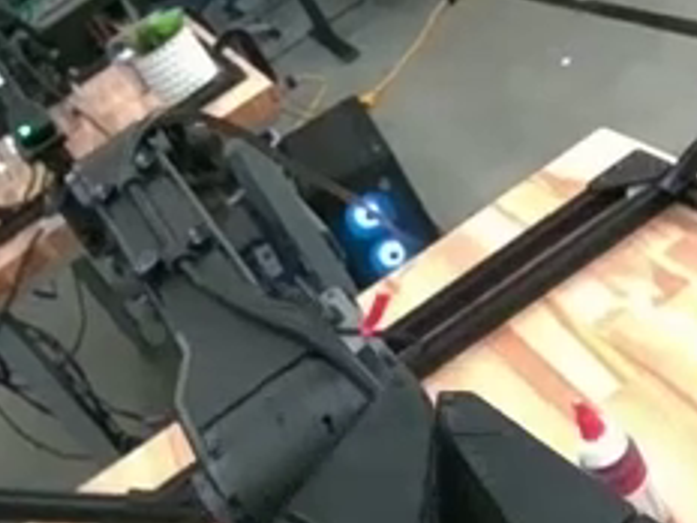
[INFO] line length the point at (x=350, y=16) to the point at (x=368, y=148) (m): 2.99
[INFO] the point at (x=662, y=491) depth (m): 0.62
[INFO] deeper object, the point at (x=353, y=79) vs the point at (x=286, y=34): point at (x=286, y=34)
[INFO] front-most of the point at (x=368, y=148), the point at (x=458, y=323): point at (x=458, y=323)
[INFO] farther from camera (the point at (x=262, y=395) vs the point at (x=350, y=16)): point at (x=350, y=16)
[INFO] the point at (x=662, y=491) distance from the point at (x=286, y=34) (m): 4.81
